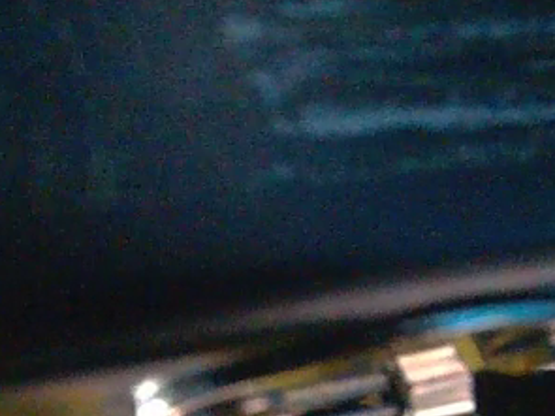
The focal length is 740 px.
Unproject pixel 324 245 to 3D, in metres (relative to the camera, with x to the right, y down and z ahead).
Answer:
(0.004, 0.003, 0.058)

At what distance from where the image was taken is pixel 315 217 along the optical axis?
0.057 m

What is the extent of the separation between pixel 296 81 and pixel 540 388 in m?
0.144

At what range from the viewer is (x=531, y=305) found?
63 millimetres

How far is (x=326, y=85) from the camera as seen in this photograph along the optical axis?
5.7cm

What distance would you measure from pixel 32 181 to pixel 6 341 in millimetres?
12

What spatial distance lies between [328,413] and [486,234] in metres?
0.023

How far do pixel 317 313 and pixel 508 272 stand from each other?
17 millimetres

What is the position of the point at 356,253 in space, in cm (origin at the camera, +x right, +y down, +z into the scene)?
(0.6, 0.4, 5.8)

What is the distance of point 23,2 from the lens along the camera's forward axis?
0.051m

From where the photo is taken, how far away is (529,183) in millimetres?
62

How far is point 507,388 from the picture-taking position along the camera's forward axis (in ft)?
0.580

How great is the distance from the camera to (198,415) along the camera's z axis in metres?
0.066

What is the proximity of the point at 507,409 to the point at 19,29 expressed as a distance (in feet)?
0.510

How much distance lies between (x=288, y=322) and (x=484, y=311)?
0.017 meters

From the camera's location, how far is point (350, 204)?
2.28 inches

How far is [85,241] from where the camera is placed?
0.053 m

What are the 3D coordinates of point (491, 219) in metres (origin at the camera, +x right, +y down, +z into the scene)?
(0.018, 0.001, 0.061)
